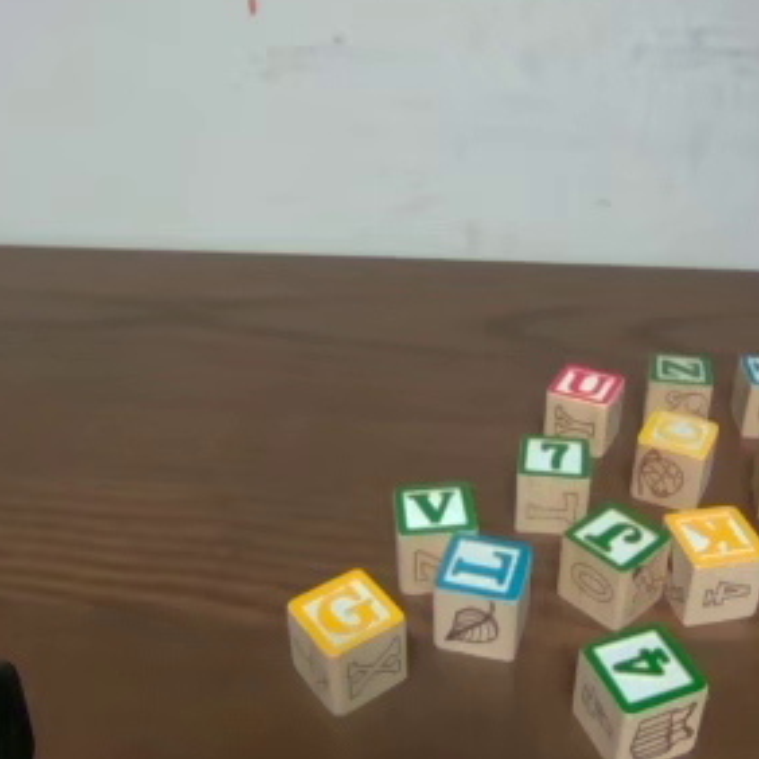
If the photo were flipped upside down, which of the block seen at (639, 698) or the blue-lettered cube seen at (483, 574) would end up nearer the top edge?
(1) the blue-lettered cube
(2) the block
=> (2)
If the items were listed from top to bottom as they appear in the image, would the blue-lettered cube seen at (483, 574) come before the block seen at (639, 698)?
(1) no
(2) yes
=> (2)
If a card slides sideways across the lens and the block seen at (639, 698) is still visible after the blue-lettered cube seen at (483, 574) is hidden, which side did the card come from, right or left?
(1) left
(2) right
=> (1)
If a push sent the blue-lettered cube seen at (483, 574) sliding away from the block seen at (639, 698), which direction would it head from the camera's viewpoint, right or left?
(1) right
(2) left
=> (2)
